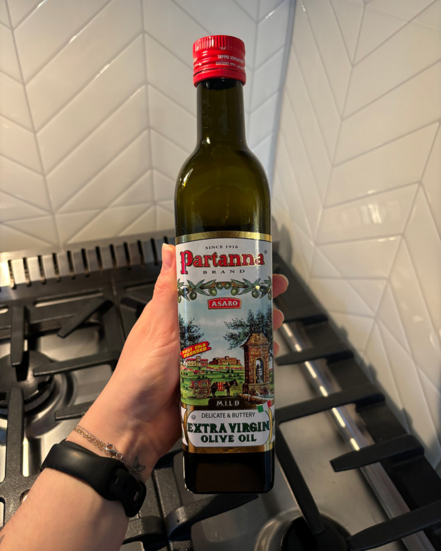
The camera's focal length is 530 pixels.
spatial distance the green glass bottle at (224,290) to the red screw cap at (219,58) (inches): 5
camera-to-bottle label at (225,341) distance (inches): 12
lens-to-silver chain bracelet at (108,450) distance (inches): 13
